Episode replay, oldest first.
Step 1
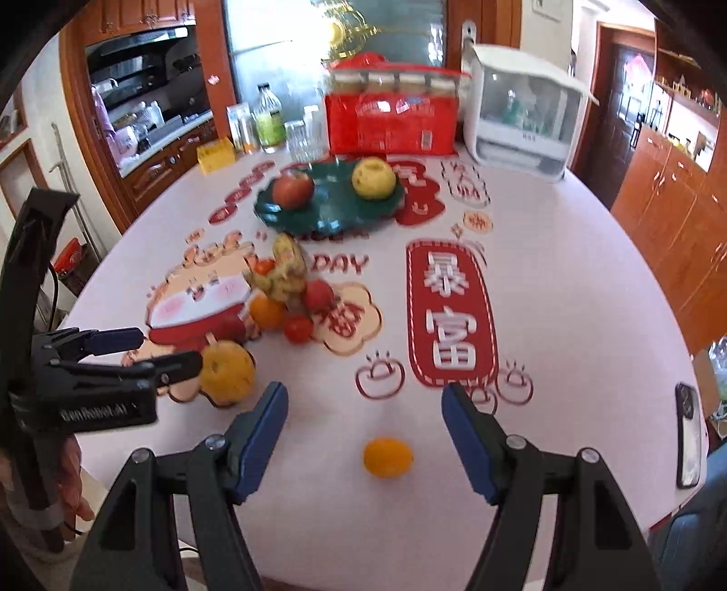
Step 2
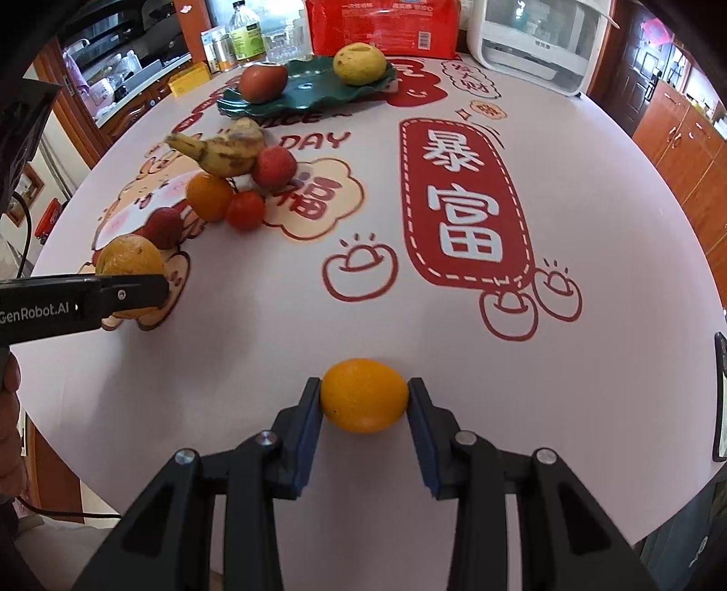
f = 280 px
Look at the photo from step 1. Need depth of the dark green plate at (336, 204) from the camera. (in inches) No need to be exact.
It's roughly 16 inches from the lens.
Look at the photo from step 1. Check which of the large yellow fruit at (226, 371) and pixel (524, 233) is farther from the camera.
pixel (524, 233)
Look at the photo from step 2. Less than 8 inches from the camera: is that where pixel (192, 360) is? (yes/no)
Yes.
